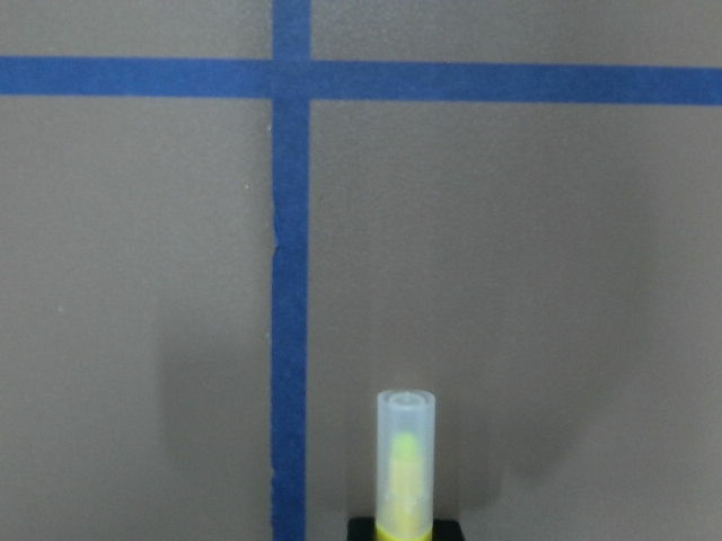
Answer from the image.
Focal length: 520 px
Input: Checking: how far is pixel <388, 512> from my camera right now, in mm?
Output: 142
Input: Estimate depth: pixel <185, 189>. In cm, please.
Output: 14.3
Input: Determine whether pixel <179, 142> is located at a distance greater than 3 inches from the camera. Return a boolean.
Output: true
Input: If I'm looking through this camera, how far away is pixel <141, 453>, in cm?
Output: 15.1
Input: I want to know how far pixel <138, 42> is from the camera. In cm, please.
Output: 13.9
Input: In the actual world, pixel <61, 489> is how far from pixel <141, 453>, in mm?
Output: 27
